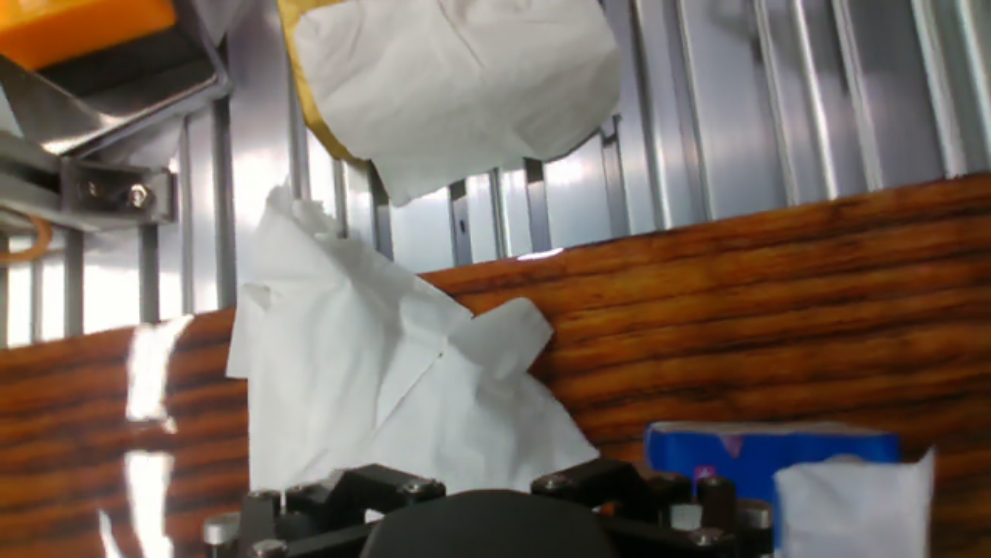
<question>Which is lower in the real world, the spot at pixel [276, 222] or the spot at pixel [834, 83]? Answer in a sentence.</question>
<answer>Of the spot at pixel [276, 222] and the spot at pixel [834, 83], the spot at pixel [834, 83] is lower.</answer>
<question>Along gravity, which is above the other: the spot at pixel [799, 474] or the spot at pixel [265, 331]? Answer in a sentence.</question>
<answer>The one that's higher is the spot at pixel [799, 474].</answer>
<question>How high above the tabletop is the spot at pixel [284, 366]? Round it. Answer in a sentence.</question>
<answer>The spot at pixel [284, 366] is 2 cm above the tabletop.</answer>
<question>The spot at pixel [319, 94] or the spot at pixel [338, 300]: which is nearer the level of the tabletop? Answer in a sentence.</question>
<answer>The one that's lower is the spot at pixel [338, 300].</answer>
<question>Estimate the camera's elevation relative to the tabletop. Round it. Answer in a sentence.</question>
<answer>The camera is 34 cm above the tabletop.</answer>
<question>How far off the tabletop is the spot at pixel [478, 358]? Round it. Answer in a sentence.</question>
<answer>Relative to the tabletop, the height of the spot at pixel [478, 358] is 3 cm.</answer>
